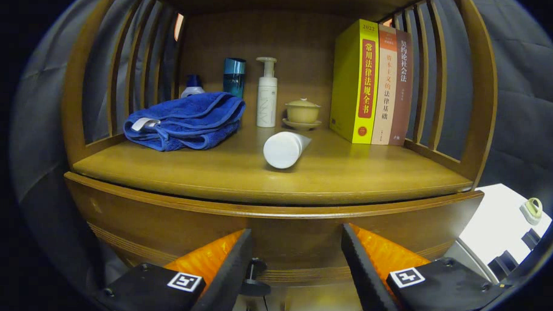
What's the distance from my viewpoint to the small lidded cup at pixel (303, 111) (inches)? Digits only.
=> 15.8
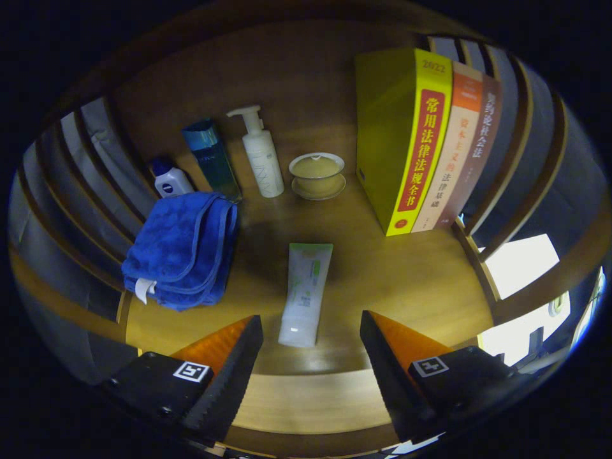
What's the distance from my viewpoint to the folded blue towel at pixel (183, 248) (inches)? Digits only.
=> 8.5
